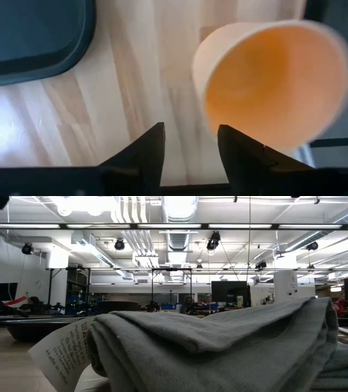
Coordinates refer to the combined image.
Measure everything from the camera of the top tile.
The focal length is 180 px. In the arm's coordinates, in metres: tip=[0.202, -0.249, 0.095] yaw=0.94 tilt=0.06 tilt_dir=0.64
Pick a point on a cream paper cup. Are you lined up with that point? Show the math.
Cream paper cup: at (272, 81)
Where the gripper would land: (178, 83)
Gap right in the image ≈ 0.105 m
Gap up in the image ≈ 0.004 m
Image right, in the arm's axes = (cos(yaw), sin(yaw)) = (cos(0.94), sin(0.94)) = (0.590, 0.808)
Image up, in the arm's axes = (-sin(yaw), cos(yaw)) = (-0.808, 0.590)
Move = gap right · image right + gap up · image up = 0.105 · (0.590, 0.808) + 0.004 · (-0.808, 0.590) = (0.059, 0.087) m
Target = tip + move = (0.202, -0.249) + (0.059, 0.087) = (0.261, -0.162) m
Distance to move = √(0.059² + 0.087²) = 0.105 m
Lined up (within 0.02 m)? 0.105 ≥ 0.02, so no
